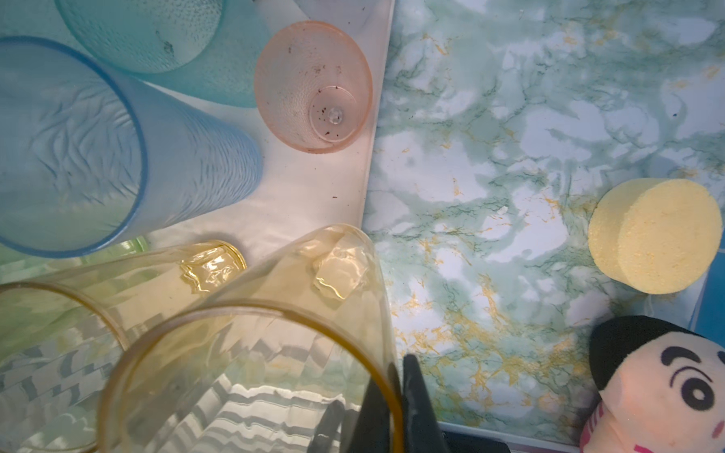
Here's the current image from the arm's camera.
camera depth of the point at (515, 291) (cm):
27
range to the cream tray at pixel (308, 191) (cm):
26
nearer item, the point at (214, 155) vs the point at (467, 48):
point at (214, 155)
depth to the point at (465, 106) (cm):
24
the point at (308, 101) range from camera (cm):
24
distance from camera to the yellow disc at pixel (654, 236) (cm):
22
